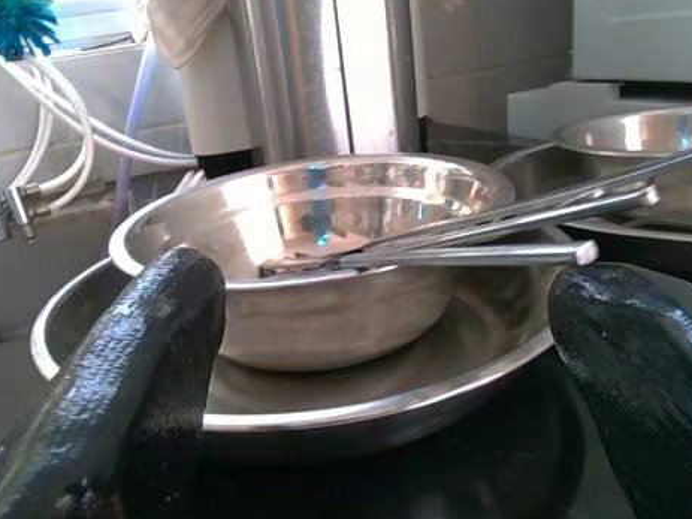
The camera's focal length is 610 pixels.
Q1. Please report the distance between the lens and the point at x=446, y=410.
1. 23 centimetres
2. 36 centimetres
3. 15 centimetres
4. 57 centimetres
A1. 3

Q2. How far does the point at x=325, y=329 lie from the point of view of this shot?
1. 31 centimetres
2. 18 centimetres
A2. 2

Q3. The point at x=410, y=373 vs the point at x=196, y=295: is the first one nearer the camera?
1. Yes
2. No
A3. 2

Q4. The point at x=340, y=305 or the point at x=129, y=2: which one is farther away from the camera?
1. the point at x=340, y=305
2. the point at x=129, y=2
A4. 2

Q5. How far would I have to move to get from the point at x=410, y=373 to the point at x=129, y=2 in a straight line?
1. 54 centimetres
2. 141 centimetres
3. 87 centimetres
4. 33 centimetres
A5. 1

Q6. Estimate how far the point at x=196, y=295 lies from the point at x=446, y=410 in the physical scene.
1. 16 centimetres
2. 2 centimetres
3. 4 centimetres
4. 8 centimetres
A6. 4

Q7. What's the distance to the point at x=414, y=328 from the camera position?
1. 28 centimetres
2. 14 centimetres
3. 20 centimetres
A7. 3

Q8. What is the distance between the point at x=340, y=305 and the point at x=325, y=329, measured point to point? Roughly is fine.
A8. 1 centimetre

